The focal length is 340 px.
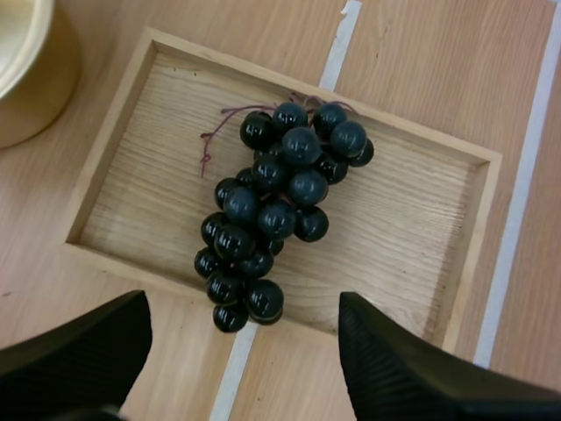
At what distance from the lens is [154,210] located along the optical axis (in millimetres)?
228

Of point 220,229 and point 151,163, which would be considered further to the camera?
point 151,163

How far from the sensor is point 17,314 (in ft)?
0.735

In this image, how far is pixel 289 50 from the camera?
0.840 ft

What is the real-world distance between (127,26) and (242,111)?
11.1 cm

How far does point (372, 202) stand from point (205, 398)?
174 mm

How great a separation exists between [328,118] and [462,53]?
0.480ft

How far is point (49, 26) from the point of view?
177mm

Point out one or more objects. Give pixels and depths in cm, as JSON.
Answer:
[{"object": "wooden tray", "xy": [412, 228], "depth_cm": 23.8}]

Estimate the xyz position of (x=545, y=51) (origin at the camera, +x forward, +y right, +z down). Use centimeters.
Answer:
(26.8, 20.9, -12.9)

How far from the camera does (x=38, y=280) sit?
8.96 inches

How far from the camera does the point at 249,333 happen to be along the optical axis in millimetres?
230

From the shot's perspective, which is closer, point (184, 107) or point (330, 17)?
point (184, 107)

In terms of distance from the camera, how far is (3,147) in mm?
231

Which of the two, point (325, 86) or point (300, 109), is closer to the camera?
point (300, 109)

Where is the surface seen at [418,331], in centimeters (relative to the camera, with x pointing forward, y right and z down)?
(23.0, 9.3, 8.0)

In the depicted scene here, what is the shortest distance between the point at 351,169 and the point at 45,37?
0.194 m

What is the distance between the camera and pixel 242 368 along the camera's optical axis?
228 mm
